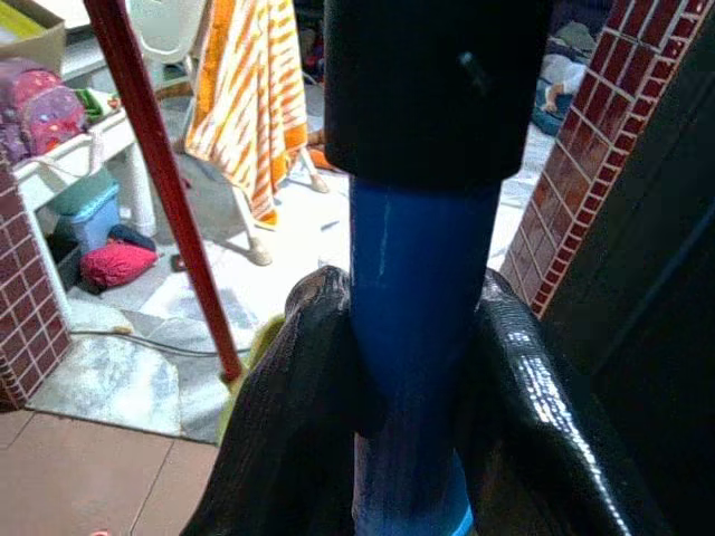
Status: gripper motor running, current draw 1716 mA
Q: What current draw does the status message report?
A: 1716 mA
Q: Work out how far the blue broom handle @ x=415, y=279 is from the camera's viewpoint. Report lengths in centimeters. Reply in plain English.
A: Depth: 6.0 cm.
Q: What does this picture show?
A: It shows a gripper grasping a blue pole-like object with a black top at the entrance to a cluttered, tiled room.
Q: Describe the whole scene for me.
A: A gripper with dark fingers holds a blue and black cylinder upright in front of a doorway edged with dark red tiles. Beyond it is a cluttered room with a pale marble-like floor, a plastic chair with an orange and white striped cloth over it, and a white table with a colorful bag on top. A red pole leans across the left side of the view.
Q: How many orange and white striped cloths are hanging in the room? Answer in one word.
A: One
